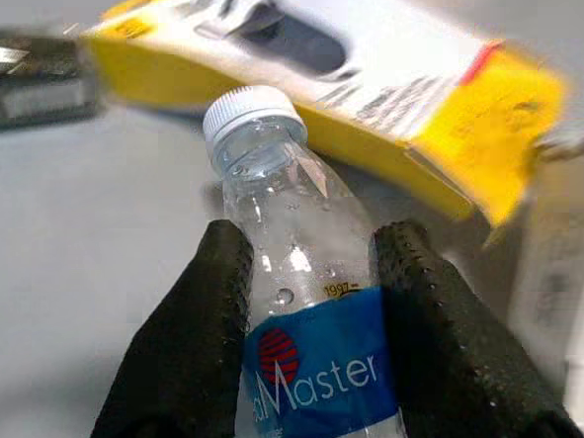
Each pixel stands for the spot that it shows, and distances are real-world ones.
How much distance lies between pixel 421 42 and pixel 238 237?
0.127 meters

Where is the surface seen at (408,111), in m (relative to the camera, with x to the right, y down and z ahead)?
(0.042, -0.039, 0.143)

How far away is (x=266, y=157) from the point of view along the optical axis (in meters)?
0.115

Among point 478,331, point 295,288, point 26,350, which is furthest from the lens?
point 26,350

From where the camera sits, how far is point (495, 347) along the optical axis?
0.203ft

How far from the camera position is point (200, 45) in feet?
0.523

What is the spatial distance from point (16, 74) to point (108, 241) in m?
0.078

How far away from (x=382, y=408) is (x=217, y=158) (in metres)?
0.078

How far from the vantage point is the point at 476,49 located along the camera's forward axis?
0.550ft

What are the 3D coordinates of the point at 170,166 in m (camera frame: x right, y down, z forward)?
(-0.049, -0.021, 0.160)

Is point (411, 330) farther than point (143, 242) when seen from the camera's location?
No

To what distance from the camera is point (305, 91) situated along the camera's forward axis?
0.148 meters

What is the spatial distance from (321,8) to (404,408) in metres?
0.165

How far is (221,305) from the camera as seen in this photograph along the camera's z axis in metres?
0.073

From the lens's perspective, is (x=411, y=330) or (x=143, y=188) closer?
(x=411, y=330)

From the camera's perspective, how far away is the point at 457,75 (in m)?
0.160

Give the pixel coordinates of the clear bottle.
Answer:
(300, 322)

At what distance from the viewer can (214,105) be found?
0.115 meters
